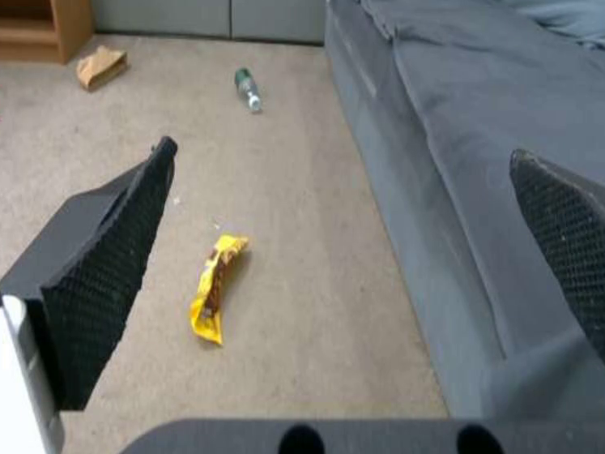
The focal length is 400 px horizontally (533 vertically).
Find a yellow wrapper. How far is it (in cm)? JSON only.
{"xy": [204, 309], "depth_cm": 59.2}
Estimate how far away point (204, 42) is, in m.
1.60
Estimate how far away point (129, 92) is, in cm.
119.5
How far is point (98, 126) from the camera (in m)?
1.03
